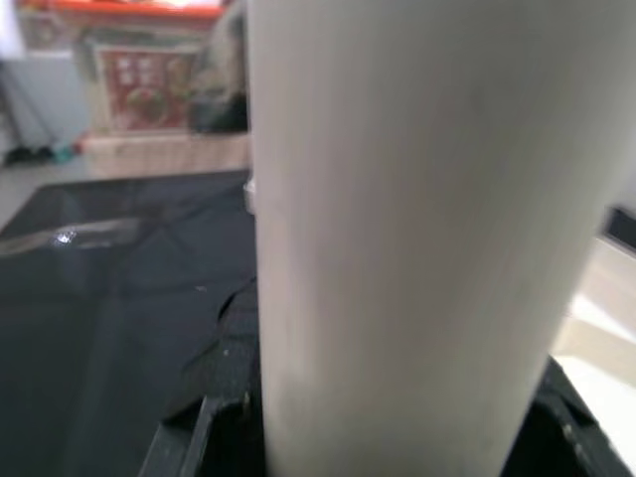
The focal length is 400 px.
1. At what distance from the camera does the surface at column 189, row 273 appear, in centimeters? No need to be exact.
The depth is 38cm.
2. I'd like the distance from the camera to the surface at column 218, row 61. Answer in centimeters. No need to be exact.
It's roughly 82cm from the lens.
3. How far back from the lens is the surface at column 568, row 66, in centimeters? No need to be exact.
The depth is 4cm.
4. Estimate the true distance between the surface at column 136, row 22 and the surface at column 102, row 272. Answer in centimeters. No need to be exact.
Straight line: 64cm.
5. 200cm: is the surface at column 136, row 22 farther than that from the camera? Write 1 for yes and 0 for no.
0
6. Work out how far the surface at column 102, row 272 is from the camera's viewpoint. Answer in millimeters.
It's roughly 377mm from the lens.
